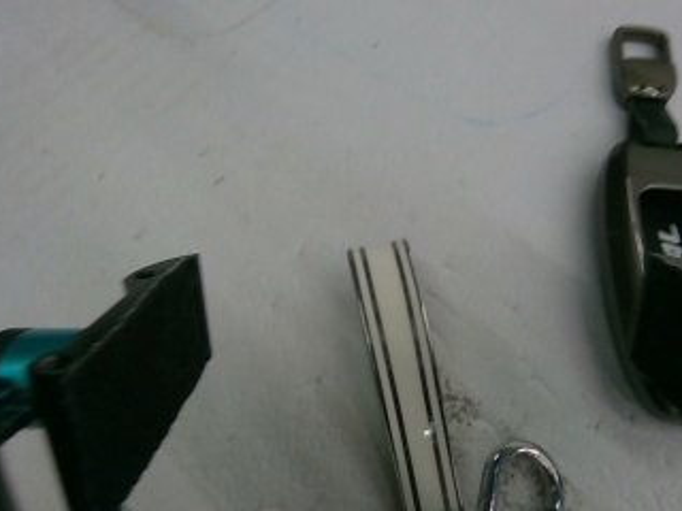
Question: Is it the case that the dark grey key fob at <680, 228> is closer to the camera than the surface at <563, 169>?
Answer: yes

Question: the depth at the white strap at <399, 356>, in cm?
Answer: 11.9 cm

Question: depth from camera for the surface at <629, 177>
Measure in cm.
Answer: 13.5 cm

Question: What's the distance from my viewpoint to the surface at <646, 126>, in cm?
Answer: 14.9 cm

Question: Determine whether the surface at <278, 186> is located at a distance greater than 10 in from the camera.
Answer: no

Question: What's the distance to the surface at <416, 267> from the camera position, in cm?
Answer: 14.7 cm

